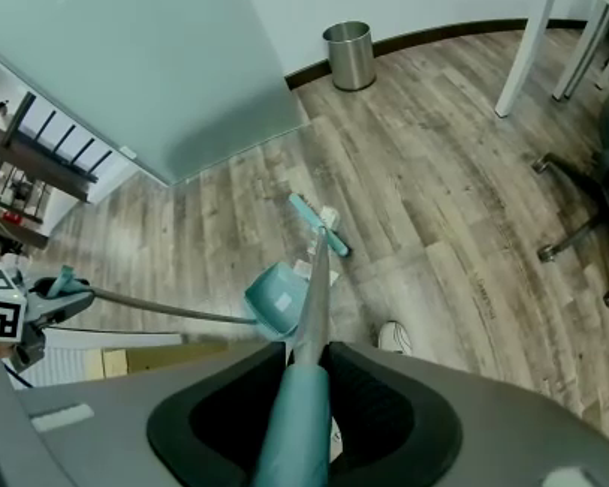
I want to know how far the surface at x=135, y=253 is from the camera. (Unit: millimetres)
1184 mm
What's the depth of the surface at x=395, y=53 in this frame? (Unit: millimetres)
1046 mm
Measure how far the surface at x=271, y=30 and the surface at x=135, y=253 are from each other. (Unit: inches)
56.9 in
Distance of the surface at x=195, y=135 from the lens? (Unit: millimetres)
969 mm
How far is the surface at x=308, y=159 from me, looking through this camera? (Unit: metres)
0.988 m
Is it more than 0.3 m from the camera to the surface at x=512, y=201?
yes
